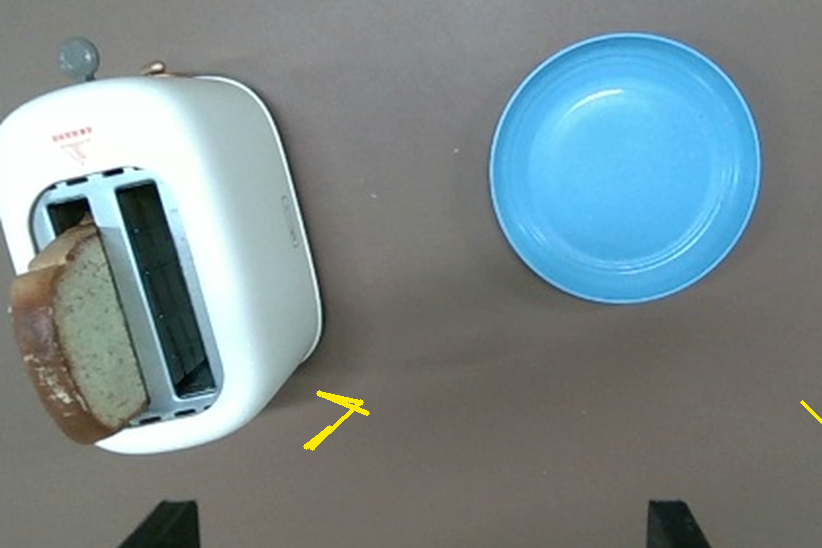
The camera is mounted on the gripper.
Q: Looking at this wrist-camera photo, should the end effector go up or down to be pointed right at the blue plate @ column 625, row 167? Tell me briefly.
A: Go up to aim at the blue plate @ column 625, row 167.
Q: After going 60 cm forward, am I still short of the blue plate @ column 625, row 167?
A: No.
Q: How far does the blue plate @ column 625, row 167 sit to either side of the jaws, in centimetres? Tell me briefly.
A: Close to 12.4 cm to the right.
